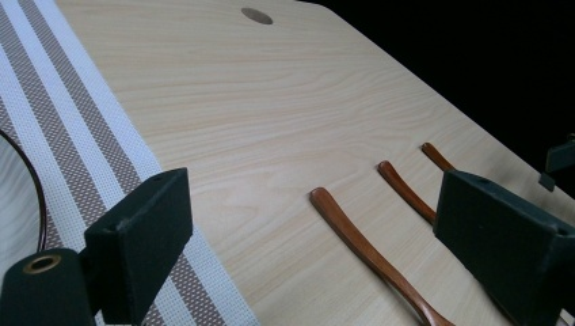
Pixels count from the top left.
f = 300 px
The surface at column 339, row 288 appears at a camera distance of 18.1 cm.
Between the surface at column 175, row 99 and the spoon handles located at column 360, row 238, the object deeper in the scene is the surface at column 175, row 99.
The surface at column 250, row 169 has a depth from the camera of 21.9 cm.
The segment joining the spoon handles located at column 360, row 238 and the surface at column 392, row 296 has a length of 4.2 cm.
Measured point to point, the surface at column 339, row 288 and the surface at column 311, row 205 are 6.1 cm apart.
Looking at the surface at column 34, row 106 and the surface at column 134, row 75, the one further back is the surface at column 134, row 75.
The surface at column 392, row 296 sits 19.1 cm from the camera.
